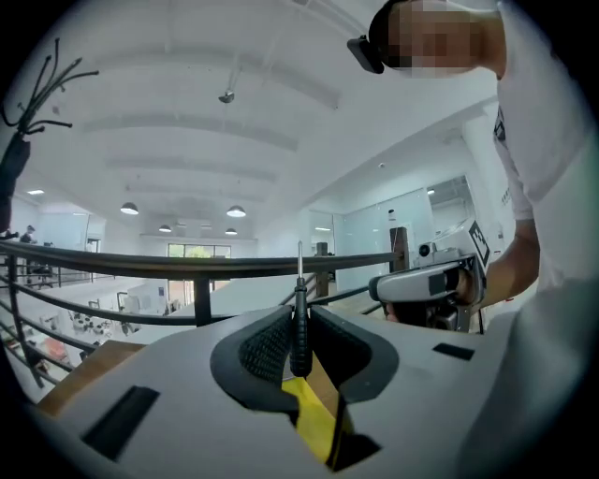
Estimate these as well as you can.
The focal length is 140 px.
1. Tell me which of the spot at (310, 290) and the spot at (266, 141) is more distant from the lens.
spot at (266, 141)
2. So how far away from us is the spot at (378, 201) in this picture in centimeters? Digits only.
396
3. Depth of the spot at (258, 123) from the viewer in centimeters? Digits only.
275
